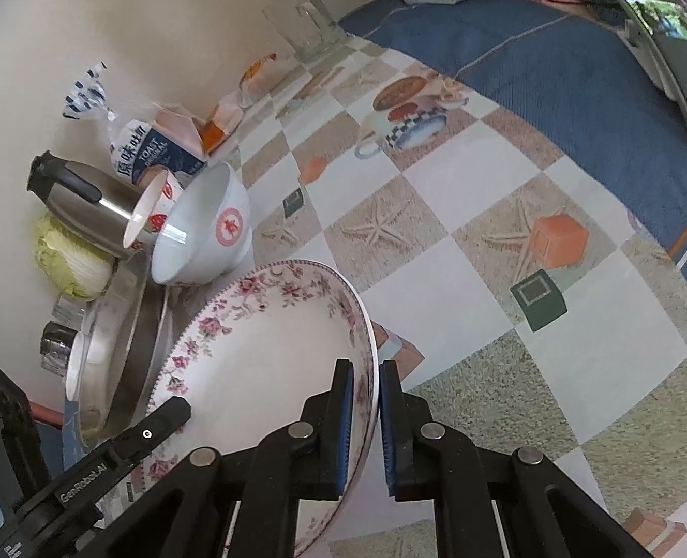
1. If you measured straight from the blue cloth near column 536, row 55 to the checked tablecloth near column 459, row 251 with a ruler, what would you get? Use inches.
7.7
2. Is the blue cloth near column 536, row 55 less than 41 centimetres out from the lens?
yep
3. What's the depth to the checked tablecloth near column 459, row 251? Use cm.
15.6
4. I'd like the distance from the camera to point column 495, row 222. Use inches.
5.9
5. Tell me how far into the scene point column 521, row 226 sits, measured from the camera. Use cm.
14.1
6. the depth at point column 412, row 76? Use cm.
24.3
